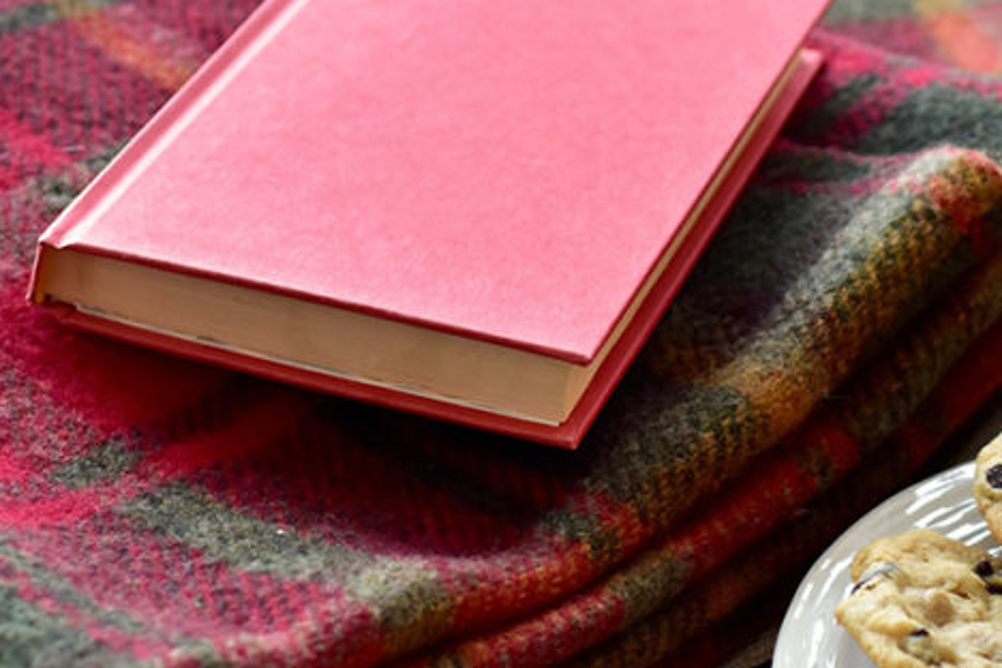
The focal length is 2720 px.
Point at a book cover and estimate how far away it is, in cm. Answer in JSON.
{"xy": [444, 170], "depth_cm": 65.9}
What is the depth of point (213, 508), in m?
0.603
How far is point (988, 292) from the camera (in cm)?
67.9
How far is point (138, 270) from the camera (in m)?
0.634
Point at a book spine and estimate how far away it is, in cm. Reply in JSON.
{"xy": [217, 71], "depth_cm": 69.4}
